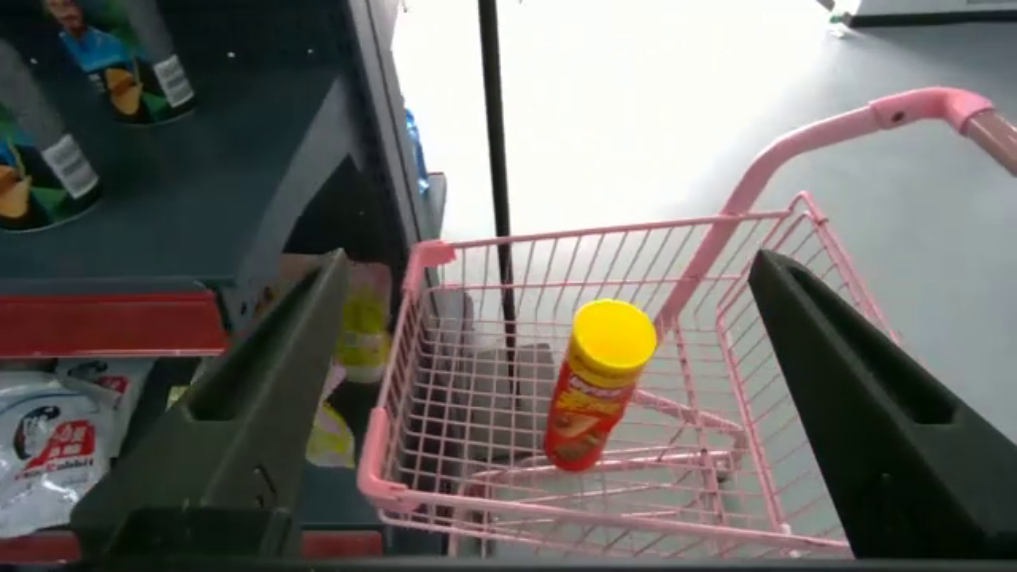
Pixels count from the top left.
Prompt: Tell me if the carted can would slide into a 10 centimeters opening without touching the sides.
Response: Yep.

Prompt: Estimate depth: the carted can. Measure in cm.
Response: Approx. 41.0 centimeters.

